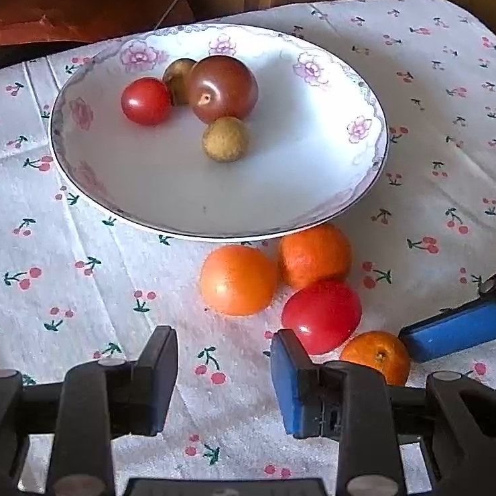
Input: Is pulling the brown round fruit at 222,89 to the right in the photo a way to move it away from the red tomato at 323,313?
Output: No
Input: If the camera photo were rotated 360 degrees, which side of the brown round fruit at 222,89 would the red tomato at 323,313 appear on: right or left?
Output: Right
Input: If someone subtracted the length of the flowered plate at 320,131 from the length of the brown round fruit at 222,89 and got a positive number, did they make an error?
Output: Yes
